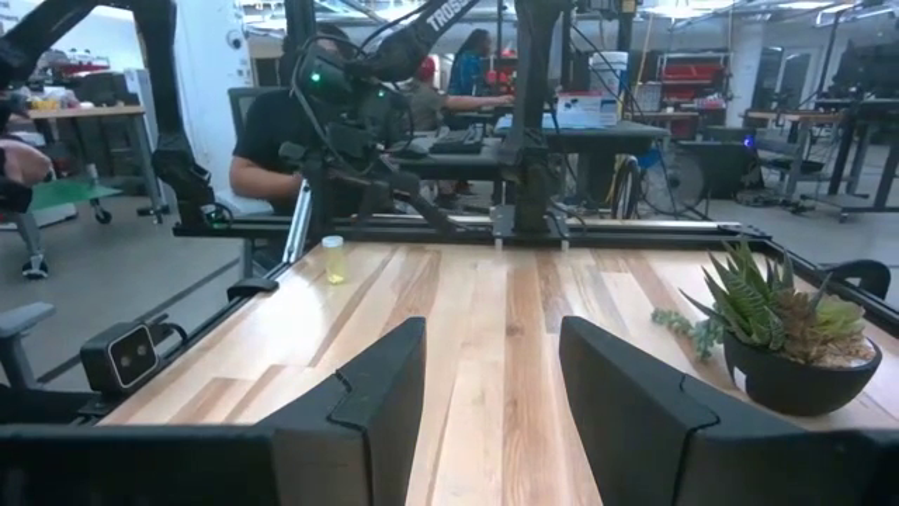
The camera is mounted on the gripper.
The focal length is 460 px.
Prompt: Relative to the hand, does the potted plant at pixel (801, 353) fall on the left or right?
Response: Measured against the claw, the potted plant at pixel (801, 353) lies right.

Prompt: With 3 in more along my pointing direction, would I still be short of the potted plant at pixel (801, 353)?
Response: Yep

Prompt: For the tool to point directly at the potted plant at pixel (801, 353), does it move up or down in the camera picture?
Response: In this camera frame, the fingers aim at the potted plant at pixel (801, 353) once they move down.

